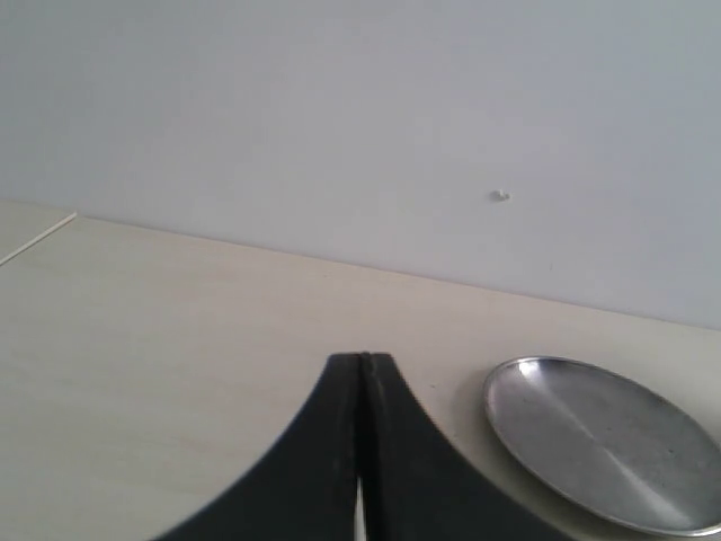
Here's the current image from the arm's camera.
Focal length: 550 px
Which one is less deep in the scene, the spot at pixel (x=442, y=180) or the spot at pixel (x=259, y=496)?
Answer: spot at pixel (x=259, y=496)
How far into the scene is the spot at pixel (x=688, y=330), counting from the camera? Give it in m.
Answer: 0.722
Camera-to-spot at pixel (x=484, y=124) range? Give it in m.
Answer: 0.655
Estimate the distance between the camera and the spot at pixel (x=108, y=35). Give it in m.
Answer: 0.632
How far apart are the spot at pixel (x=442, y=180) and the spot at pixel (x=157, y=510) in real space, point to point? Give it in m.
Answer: 0.476
